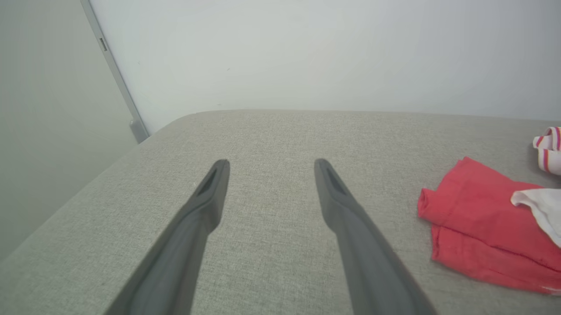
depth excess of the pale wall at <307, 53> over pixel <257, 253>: 14.5 inches
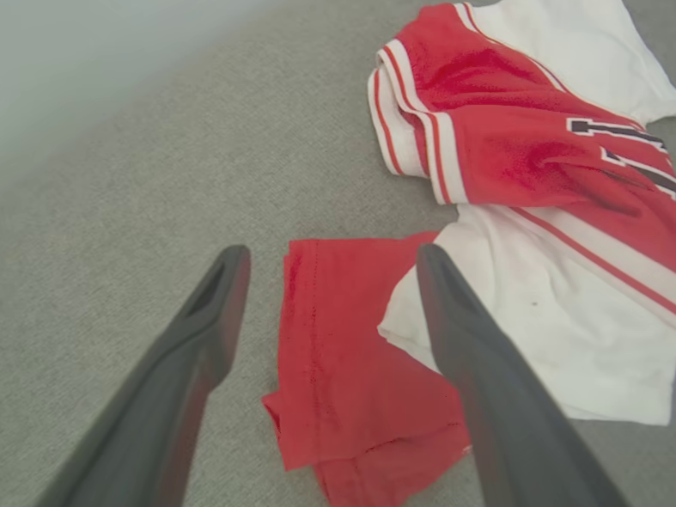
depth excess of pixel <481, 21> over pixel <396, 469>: 3.8 inches
